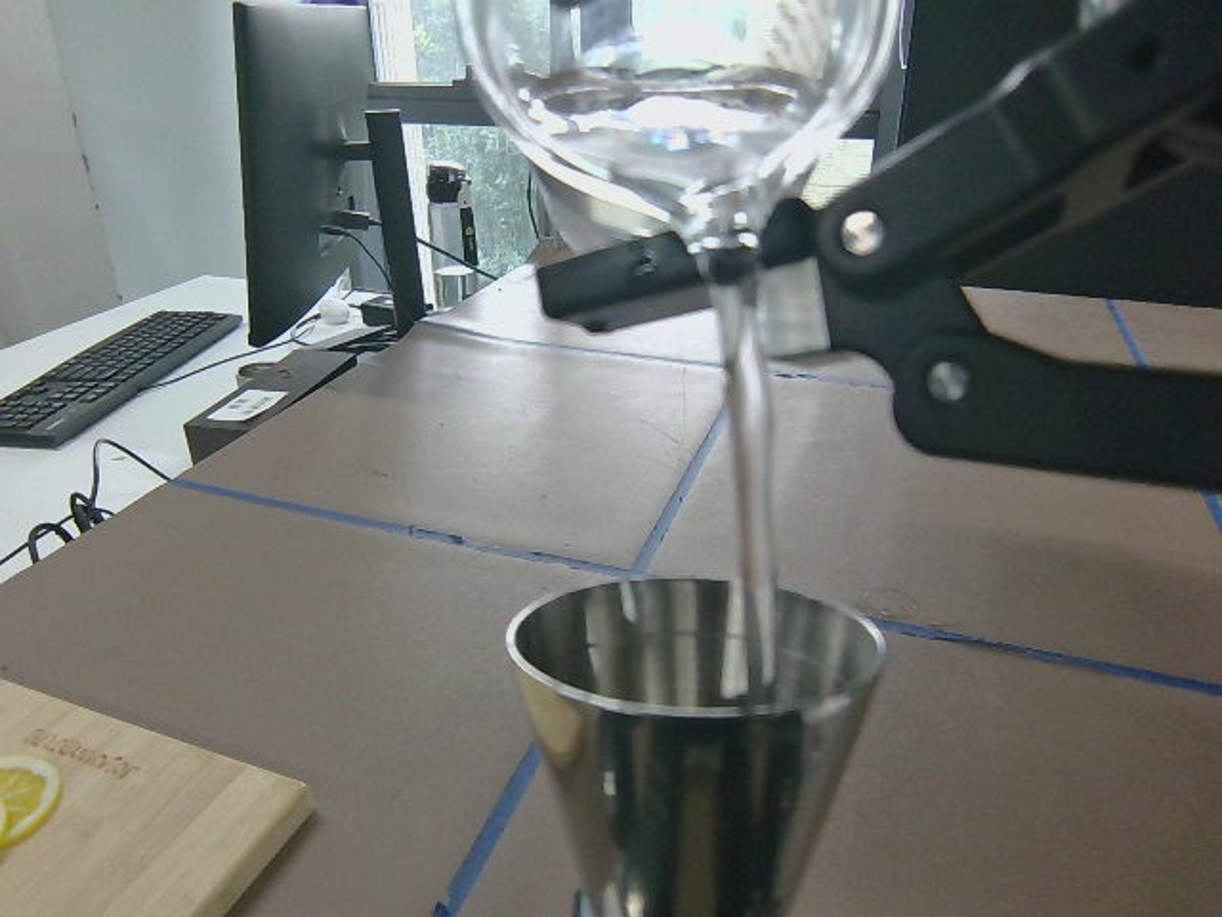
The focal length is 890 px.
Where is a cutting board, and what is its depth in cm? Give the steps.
Position in the image: (163, 826)
Edges: (62, 798), (308, 798)
Size in the image = 308 - 62 = 246 px
Actual size ≈ 11.4 cm
Distance = focal length * actual size / size in the image = 890 * 11.4 / 246 = 41.2 cm
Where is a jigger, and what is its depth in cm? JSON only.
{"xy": [697, 788], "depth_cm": 18.4}
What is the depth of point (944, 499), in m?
0.70
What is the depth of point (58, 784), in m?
0.42
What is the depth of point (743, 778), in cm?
18.4
